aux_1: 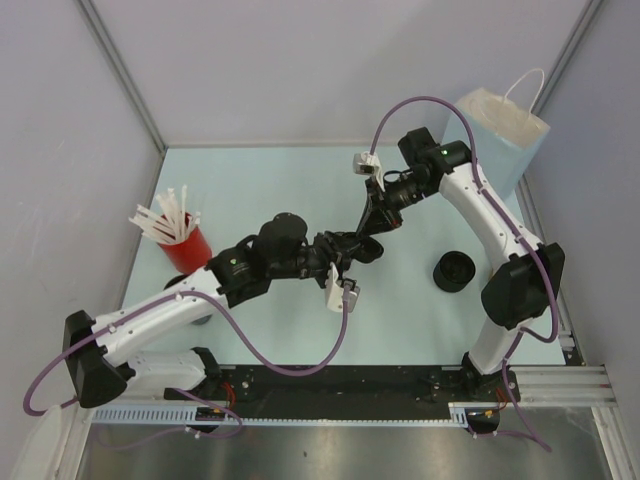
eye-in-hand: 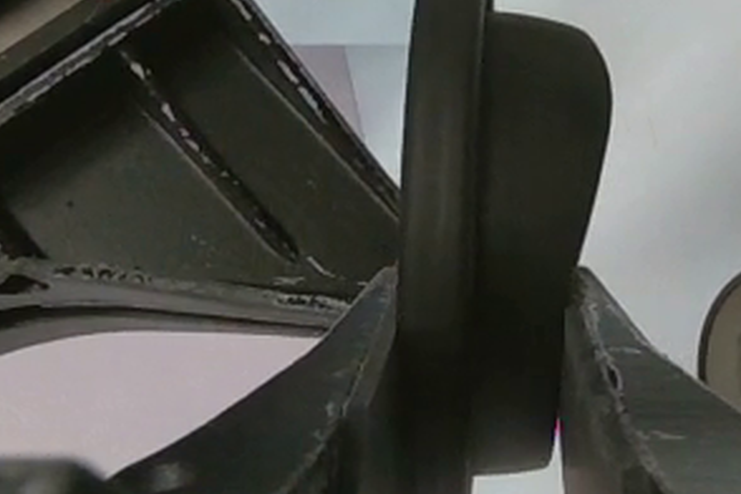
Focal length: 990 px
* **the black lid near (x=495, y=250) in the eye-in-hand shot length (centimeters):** 6.7
